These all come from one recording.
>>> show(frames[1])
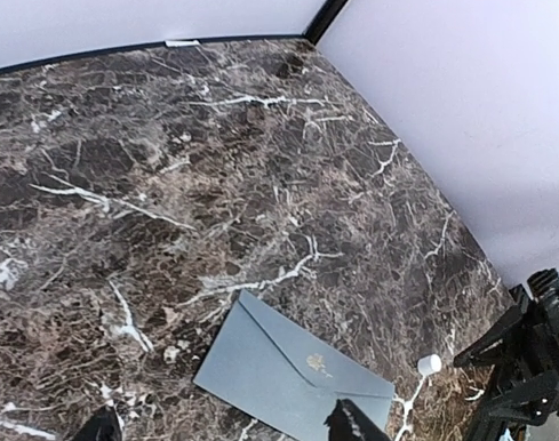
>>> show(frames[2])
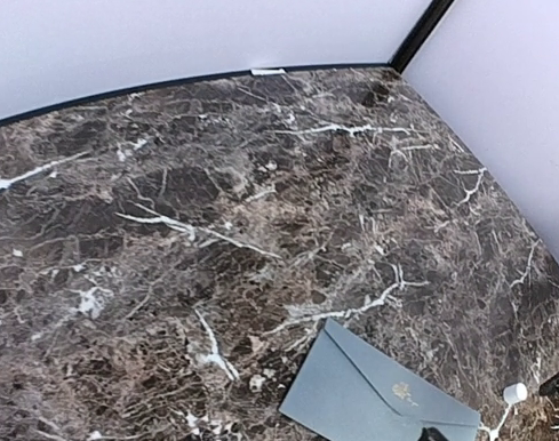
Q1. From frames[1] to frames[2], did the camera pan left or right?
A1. left

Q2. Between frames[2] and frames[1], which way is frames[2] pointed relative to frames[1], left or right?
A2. left

